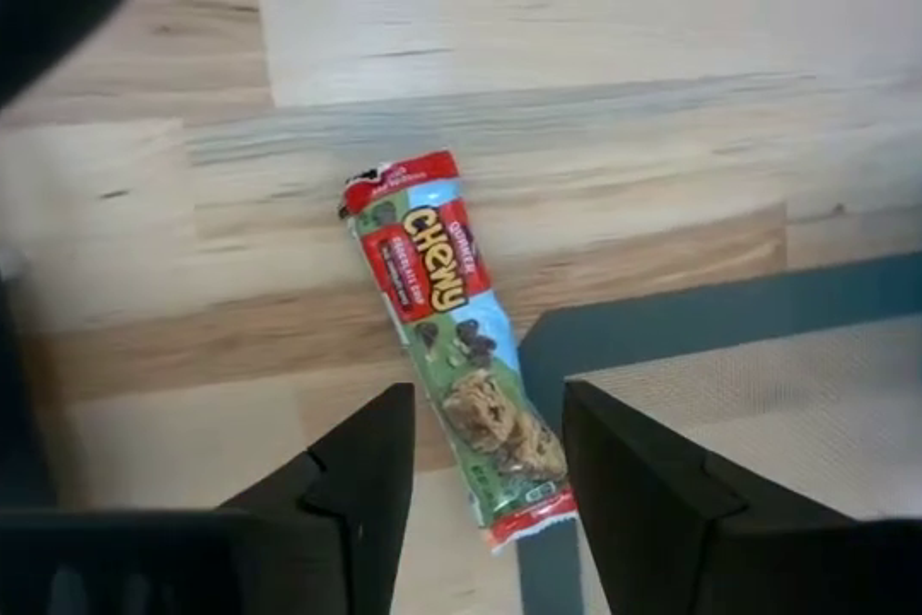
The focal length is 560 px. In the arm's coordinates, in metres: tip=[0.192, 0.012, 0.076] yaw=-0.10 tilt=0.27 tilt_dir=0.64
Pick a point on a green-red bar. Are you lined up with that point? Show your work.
Green-red bar: at (460, 349)
Going straight down, the gripper lands at: (427, 333)
Offset right in the image: about 0.011 m
Offset up in the image: about -0.005 m
Image right, in the arm's axes = (cos(yaw), sin(yaw)) = (cos(-0.10), sin(-0.10)) = (0.995, -0.100)
Image up, in the arm's axes = (-sin(yaw), cos(yaw)) = (0.100, 0.995)
Move = offset right * image right + offset up * image up = 0.011 * (0.995, -0.100) + (-0.005) * (0.100, 0.995) = (0.010, -0.006) m
Goal = tip + move = (0.192, 0.012) + (0.010, -0.006) = (0.202, 0.006) m
Distance to move = sqrt(0.010^2 + (-0.006)^2) = 0.012 m
Lined up (within 0.02 m)? 0.012 < 0.02, so yes
